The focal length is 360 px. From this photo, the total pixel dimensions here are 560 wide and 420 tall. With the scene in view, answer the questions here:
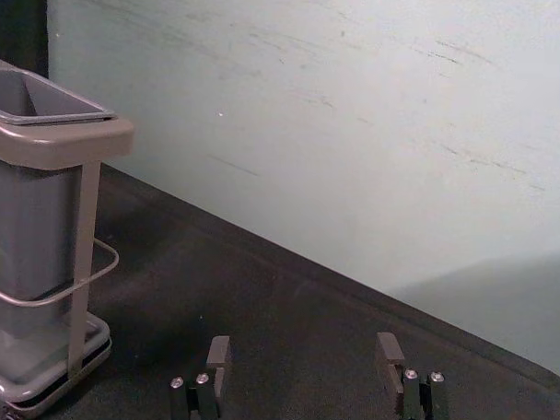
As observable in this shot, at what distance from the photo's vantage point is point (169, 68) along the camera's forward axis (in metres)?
0.726

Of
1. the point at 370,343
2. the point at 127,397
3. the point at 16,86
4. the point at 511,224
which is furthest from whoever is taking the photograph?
the point at 511,224

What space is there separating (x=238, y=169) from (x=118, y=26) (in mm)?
376

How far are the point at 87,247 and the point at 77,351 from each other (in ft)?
0.247

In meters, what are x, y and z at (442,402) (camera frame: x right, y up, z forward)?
(0.056, -0.067, 0.125)

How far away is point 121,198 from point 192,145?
0.367m

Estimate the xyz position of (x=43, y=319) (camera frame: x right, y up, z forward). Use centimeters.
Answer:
(-12.5, -5.8, 18.9)

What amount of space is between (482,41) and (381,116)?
7.16 inches

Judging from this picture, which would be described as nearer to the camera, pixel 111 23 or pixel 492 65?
pixel 492 65

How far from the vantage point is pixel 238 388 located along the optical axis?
0.848 ft

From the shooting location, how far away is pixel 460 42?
0.564 meters

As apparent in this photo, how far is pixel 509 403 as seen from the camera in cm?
32.3

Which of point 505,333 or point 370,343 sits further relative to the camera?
point 505,333

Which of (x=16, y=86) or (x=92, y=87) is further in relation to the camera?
(x=92, y=87)

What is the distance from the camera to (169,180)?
81.7 centimetres

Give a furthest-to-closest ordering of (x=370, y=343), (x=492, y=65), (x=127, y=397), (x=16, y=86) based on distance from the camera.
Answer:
(x=492, y=65) → (x=370, y=343) → (x=127, y=397) → (x=16, y=86)

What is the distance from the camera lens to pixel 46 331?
205 millimetres

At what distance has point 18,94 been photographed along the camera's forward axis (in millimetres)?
185

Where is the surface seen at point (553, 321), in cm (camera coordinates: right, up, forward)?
(50.6, -20.8, 66.7)

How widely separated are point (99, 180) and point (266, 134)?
0.354m

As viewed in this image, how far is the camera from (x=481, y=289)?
27.07 inches

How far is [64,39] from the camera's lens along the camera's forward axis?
2.552ft

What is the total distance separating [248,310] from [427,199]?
46.3 cm
